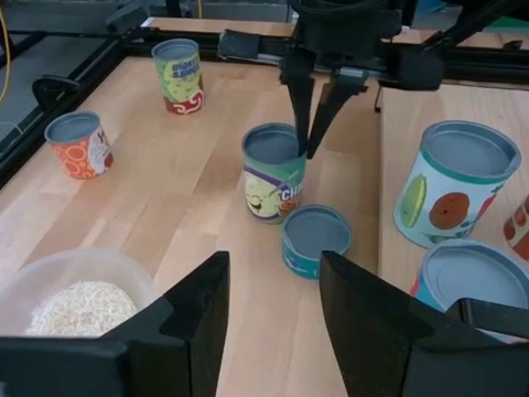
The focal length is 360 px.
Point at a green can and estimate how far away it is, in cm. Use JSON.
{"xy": [274, 164], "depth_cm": 33.3}
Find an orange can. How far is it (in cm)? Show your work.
Location: (76, 137)
Opposite edges: (67, 113), (91, 177)
Apparent size = √((91 - 67)² + (177 - 113)²) = 68 px
Actual size ≈ 8.2 cm
Depth = focal length × actual size / apparent size = 360 × 8.2 / 68 = 43.4 cm
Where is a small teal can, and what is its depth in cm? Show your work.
Location: (316, 232)
Opposite edges: (285, 263), (339, 214)
Apparent size = √((339 - 285)² + (263 - 214)²) = 73 px
Actual size ≈ 7.0 cm
Depth = focal length × actual size / apparent size = 360 × 7.0 / 73 = 34.5 cm
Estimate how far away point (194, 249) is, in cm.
36.7
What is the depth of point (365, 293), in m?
0.076
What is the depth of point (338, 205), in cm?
39.4
